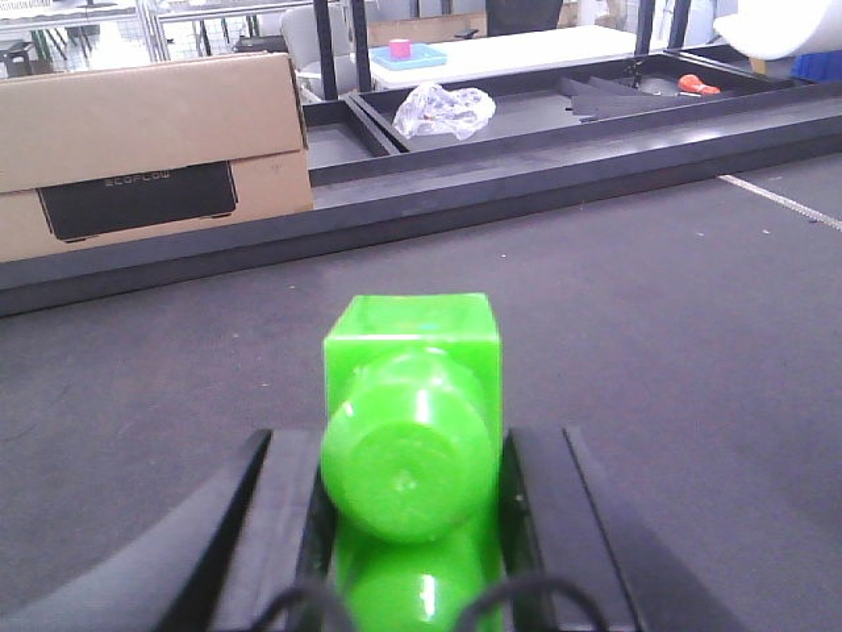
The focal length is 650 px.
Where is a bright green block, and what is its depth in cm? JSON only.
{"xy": [411, 344], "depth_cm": 10.8}
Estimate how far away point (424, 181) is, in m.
1.233
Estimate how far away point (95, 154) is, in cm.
84.6
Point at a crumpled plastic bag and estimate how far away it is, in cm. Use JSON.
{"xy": [446, 109], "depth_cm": 184.3}
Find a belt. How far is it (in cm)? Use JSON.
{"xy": [684, 303], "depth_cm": 82.9}
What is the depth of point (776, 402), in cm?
65.8
